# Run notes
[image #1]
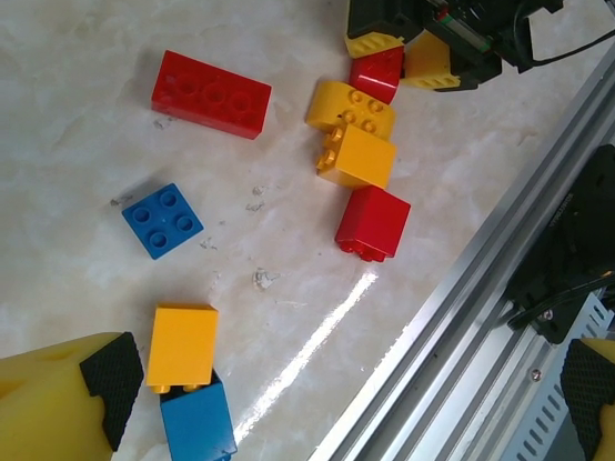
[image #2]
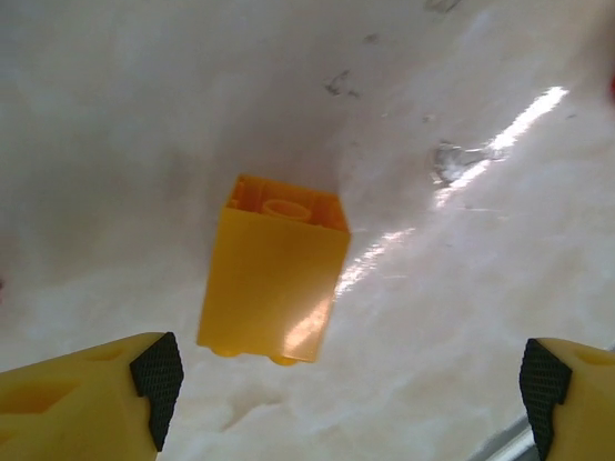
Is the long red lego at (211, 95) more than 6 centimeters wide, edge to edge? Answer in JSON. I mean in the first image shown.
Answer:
{"result": false}
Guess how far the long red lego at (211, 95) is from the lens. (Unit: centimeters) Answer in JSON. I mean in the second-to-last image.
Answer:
{"result_cm": 25.6}
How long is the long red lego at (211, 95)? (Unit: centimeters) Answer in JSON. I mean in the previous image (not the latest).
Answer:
{"result_cm": 6.3}
